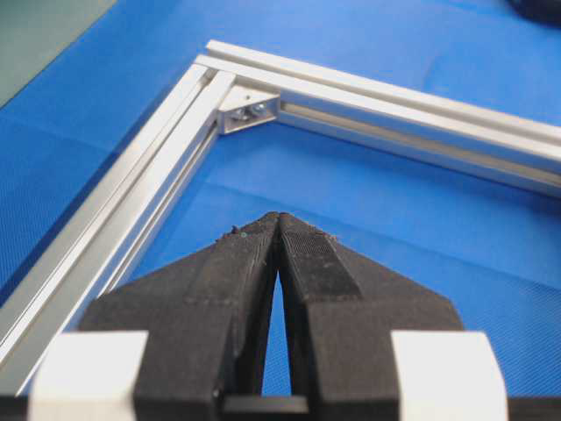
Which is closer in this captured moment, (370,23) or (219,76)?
(219,76)

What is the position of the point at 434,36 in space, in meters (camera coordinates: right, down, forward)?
(0.130, -0.135, 0.442)

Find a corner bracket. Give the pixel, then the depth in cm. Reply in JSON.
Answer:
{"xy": [249, 110], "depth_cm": 34.5}

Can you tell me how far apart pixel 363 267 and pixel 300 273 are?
0.012 meters

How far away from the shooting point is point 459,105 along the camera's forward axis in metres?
0.331

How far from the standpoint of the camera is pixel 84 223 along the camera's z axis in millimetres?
256

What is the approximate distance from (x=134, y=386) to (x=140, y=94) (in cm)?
32.8

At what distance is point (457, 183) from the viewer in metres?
0.326

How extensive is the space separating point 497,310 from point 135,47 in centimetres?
30.1

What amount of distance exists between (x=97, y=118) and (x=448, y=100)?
21.6cm

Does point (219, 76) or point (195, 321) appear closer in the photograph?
point (195, 321)

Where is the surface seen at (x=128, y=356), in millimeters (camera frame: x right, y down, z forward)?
(-17, 18, 69)

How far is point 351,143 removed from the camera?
347 millimetres

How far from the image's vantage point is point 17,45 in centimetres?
40.0

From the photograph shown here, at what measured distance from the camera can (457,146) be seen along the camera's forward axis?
328mm

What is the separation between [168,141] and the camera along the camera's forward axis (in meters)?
0.306

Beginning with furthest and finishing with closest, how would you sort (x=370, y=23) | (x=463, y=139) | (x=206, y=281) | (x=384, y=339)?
(x=370, y=23)
(x=463, y=139)
(x=206, y=281)
(x=384, y=339)

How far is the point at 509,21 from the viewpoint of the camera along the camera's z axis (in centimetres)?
46.6
